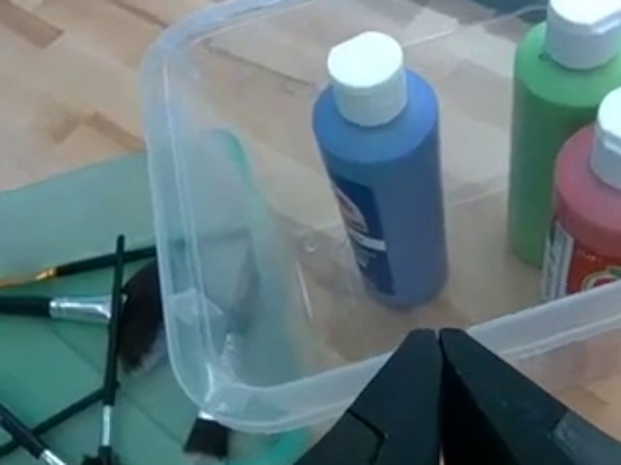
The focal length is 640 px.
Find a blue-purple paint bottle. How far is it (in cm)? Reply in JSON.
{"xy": [375, 110], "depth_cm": 23.6}
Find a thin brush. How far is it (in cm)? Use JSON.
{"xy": [92, 262], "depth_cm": 39.1}
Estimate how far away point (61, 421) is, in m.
0.347
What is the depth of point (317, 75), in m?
0.333
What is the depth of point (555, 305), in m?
0.196
